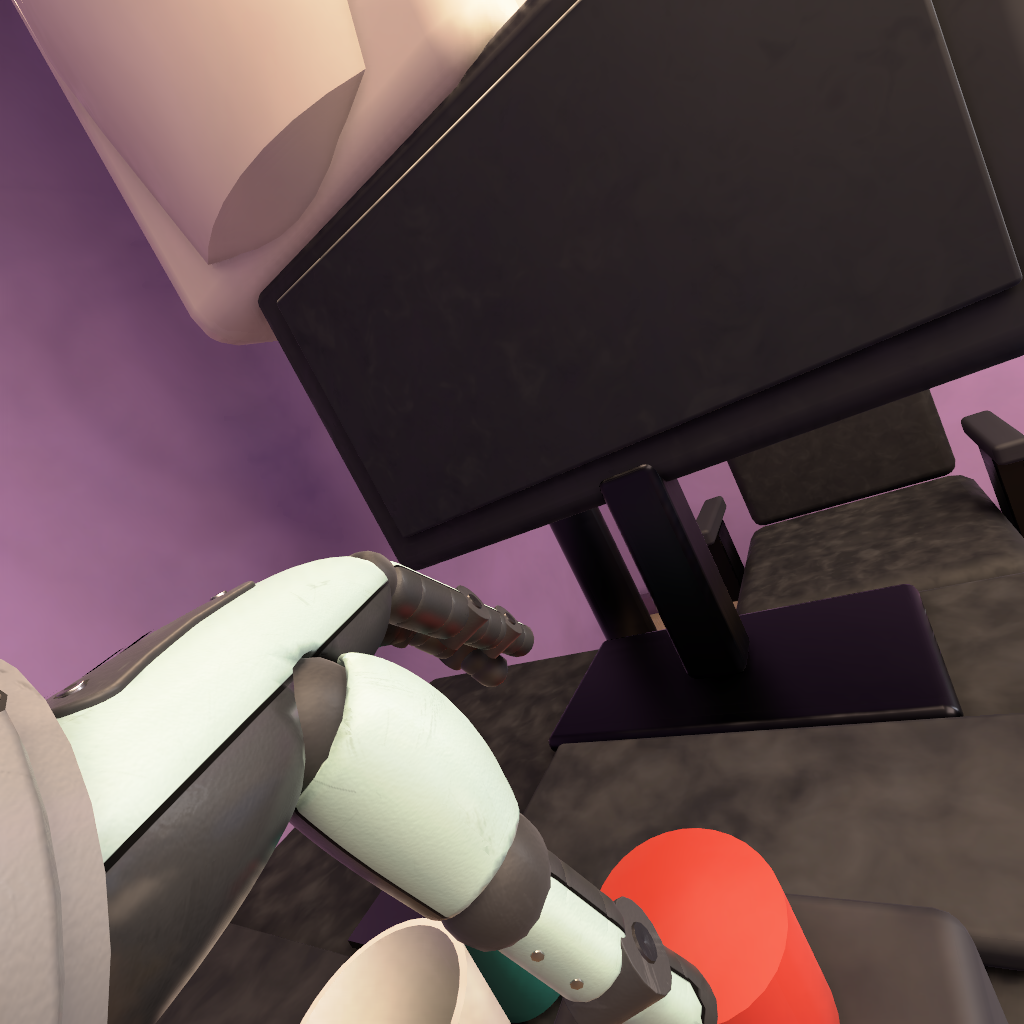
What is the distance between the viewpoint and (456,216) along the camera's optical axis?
0.47 metres

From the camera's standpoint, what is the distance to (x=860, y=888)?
0.29 meters

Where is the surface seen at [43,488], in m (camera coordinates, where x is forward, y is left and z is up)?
(0.923, 0.818, 0.041)

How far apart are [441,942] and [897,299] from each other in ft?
1.59

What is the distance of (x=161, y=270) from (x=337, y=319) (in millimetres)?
959

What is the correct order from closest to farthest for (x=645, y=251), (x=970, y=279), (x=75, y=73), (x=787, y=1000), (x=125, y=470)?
(x=787, y=1000), (x=970, y=279), (x=645, y=251), (x=75, y=73), (x=125, y=470)

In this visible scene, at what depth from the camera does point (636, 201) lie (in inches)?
15.83

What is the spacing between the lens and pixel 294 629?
77 mm

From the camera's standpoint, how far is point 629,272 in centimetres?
42.2

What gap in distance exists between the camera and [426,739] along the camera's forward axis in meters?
0.07

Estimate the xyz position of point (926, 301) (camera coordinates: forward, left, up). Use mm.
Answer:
(347, -272, 138)

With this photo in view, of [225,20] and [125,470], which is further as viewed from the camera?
[125,470]

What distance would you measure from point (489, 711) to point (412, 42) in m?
0.72

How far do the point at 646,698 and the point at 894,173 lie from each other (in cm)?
47.3

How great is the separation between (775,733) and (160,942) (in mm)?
471

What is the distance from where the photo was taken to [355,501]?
1.45 meters

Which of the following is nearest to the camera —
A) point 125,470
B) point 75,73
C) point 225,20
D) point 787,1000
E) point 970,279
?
point 787,1000

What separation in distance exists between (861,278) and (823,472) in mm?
1120

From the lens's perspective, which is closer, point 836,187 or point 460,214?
point 836,187

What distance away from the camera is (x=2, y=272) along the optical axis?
97.4cm

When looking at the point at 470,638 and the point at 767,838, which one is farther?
the point at 767,838

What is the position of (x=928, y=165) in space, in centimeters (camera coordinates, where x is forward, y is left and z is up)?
(32.4, -25.5, 21.2)

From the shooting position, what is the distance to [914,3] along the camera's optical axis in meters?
0.30
